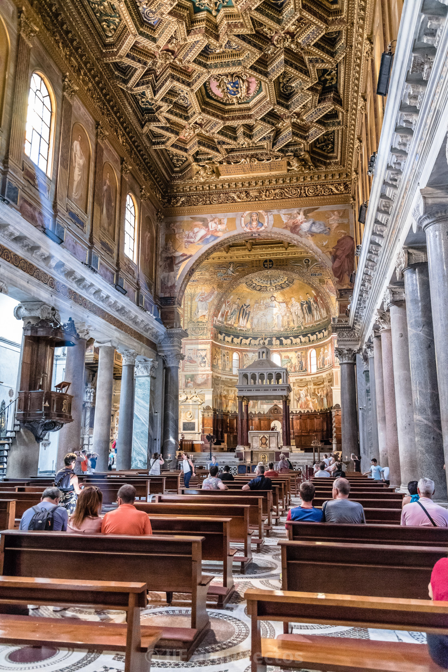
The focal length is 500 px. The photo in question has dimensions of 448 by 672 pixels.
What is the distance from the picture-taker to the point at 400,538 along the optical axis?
4.85 m

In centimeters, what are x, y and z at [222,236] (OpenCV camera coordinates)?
(-8, -449, 2245)

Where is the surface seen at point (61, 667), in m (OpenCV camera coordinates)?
(-1.13, 2.32, 3.49)

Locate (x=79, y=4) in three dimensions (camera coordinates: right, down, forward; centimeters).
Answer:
(-393, -901, 1356)

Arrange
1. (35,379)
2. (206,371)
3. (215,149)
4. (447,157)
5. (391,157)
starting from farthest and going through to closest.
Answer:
(206,371)
(215,149)
(35,379)
(391,157)
(447,157)

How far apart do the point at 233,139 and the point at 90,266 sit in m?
8.64

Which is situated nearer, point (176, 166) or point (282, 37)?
point (282, 37)

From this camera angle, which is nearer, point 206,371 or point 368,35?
point 368,35

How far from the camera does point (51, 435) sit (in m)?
19.9

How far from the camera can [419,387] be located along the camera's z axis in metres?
9.01

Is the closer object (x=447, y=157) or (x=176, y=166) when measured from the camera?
(x=447, y=157)

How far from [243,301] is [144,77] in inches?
831

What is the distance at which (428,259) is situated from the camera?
821 cm

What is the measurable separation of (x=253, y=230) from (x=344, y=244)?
13.2 feet

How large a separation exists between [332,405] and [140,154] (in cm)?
2071

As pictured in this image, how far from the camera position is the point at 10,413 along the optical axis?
1897 cm

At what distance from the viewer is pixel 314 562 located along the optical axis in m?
3.95

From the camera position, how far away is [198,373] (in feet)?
111

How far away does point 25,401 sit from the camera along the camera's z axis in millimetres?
11852

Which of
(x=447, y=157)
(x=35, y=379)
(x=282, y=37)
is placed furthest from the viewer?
(x=282, y=37)

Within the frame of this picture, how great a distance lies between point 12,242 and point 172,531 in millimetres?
8320

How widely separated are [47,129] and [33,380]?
270 inches

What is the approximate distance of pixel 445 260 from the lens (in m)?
7.48
